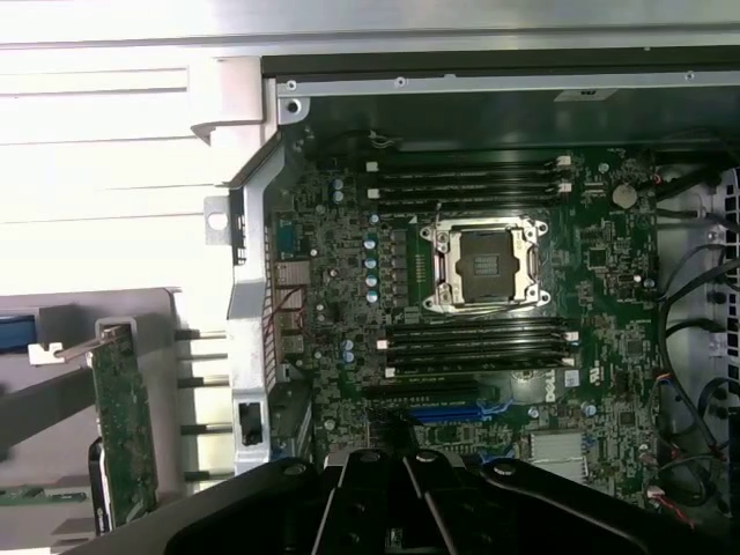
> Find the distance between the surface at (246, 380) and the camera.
roughly 0.208 meters
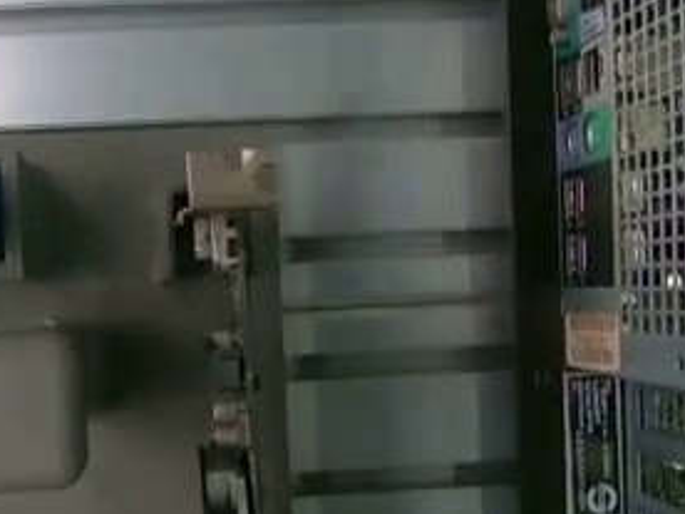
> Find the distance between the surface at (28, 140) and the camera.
roughly 0.314 meters
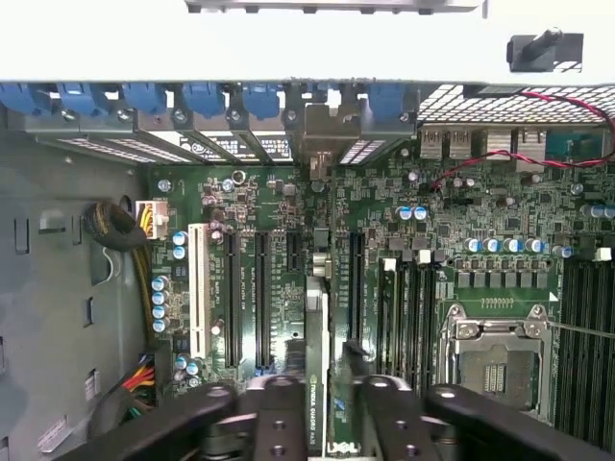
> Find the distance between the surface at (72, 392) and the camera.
roughly 0.179 meters
